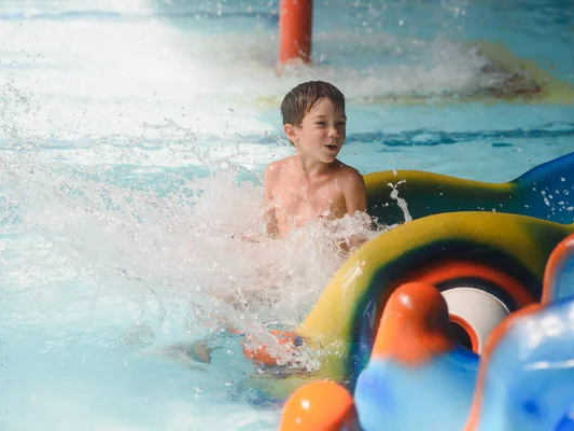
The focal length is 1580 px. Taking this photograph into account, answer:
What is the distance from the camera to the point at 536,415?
1999mm

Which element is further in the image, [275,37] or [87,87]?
[275,37]

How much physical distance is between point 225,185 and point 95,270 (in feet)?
2.93

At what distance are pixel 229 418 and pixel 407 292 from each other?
114cm

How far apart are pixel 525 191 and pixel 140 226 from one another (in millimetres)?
1202

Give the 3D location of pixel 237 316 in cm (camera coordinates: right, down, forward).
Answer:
(-12, 23, 368)

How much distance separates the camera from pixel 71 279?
495cm

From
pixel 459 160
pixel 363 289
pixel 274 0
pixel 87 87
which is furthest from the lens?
pixel 274 0

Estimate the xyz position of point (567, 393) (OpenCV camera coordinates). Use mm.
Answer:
(345, 220, 1948)

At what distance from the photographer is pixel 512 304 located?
120 inches

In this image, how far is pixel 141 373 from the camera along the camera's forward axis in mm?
3824

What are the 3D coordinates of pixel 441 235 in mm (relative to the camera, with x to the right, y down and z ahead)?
(303, 39, 3108)

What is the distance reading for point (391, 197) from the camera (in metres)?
4.54

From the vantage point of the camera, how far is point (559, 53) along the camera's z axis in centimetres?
1239

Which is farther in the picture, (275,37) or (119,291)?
(275,37)

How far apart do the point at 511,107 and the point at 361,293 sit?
6.77 m

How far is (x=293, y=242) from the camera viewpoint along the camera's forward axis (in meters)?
4.26

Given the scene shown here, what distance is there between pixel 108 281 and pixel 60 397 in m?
0.77

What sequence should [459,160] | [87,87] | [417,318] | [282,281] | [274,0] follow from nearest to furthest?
[417,318], [282,281], [459,160], [87,87], [274,0]

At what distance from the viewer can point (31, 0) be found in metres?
15.8

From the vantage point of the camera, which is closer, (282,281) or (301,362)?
(301,362)

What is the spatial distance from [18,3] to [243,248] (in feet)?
38.3

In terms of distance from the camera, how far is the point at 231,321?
3765 millimetres
